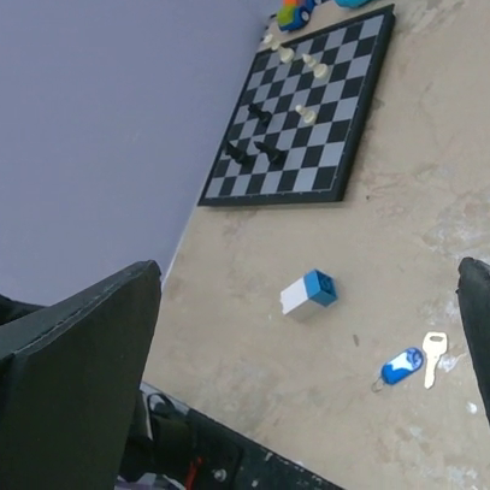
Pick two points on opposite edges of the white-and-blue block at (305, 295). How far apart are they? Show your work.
Real size ≈ 6.8 cm
Endpoints: (283, 310), (332, 280)
Size in the image = √((332 − 283)² + (310 − 280)²) = 57 px
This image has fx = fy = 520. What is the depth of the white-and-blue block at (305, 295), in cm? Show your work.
Depth = focal length × real size ÷ size in the image = 520 × 6.8 ÷ 57 = 62.0 cm
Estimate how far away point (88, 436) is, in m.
0.103
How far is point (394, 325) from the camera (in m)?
0.545
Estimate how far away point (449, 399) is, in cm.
47.4
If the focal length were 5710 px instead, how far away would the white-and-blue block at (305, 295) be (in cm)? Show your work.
Depth = focal length × real size ÷ size in the image = 5710 × 6.8 ÷ 57 = 681.2 cm
